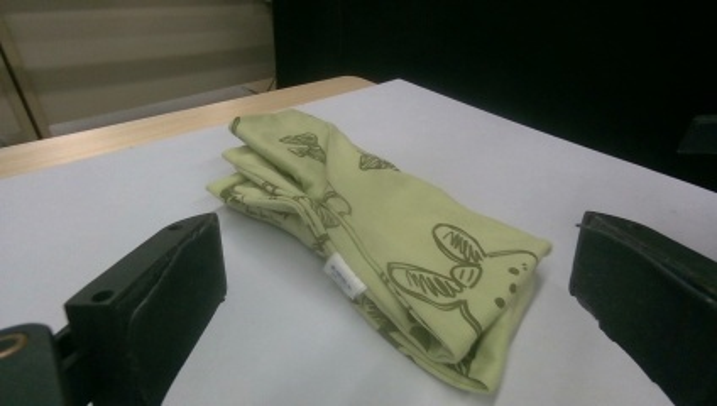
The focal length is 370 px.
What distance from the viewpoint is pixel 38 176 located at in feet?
0.898

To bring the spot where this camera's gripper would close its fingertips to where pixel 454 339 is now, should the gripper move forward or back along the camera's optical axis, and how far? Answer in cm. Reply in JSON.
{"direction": "forward", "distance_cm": 6.0}

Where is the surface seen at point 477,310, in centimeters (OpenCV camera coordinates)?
(6.0, 5.4, 18.5)

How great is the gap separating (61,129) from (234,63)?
0.666 meters

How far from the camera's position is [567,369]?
19.7cm

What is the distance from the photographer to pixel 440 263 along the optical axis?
0.217 metres

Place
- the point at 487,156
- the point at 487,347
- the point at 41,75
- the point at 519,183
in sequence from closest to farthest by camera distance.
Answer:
the point at 487,347, the point at 519,183, the point at 487,156, the point at 41,75

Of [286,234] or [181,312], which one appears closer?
[181,312]

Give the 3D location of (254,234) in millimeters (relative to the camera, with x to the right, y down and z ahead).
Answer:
(-72, 21, 253)

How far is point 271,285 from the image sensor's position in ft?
0.720

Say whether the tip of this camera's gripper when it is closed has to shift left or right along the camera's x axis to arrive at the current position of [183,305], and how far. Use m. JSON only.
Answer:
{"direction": "left", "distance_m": 0.044}

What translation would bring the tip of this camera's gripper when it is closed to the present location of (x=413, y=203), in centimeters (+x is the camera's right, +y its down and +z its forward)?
(2.9, -0.7, 14.7)

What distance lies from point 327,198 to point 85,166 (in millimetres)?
209

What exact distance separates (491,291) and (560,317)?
6.8 cm

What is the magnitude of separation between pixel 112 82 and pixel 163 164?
4.042ft

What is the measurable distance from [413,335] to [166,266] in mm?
150

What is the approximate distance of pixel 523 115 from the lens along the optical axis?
2.424ft

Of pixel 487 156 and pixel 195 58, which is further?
pixel 195 58

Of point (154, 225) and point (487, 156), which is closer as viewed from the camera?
point (154, 225)

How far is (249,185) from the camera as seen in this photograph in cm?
25.2

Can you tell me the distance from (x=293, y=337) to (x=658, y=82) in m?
0.696

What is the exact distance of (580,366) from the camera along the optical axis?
200 mm

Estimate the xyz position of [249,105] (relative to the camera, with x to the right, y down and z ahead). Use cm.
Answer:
(-14.1, -12.6, 47.3)

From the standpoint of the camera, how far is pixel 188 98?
1477 mm

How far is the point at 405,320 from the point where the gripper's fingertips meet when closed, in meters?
0.096

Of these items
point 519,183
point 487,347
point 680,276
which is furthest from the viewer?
point 519,183

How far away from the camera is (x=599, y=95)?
0.638 metres
